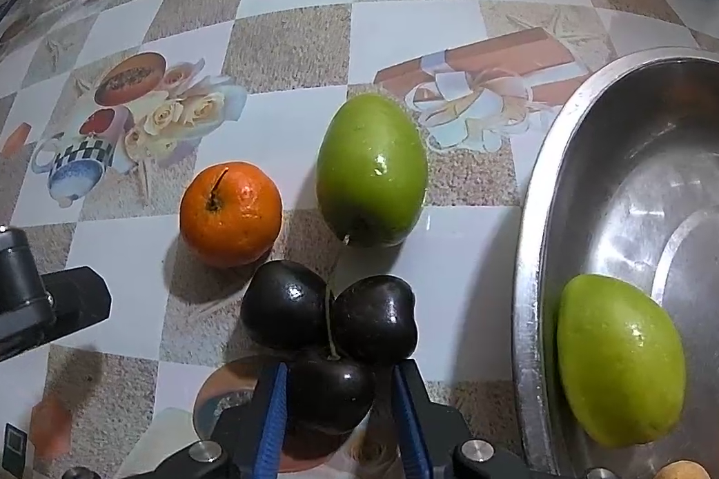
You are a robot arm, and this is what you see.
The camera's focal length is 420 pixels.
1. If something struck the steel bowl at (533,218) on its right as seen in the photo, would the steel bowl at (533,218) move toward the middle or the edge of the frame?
the middle
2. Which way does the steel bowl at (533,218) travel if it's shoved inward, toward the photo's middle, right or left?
left
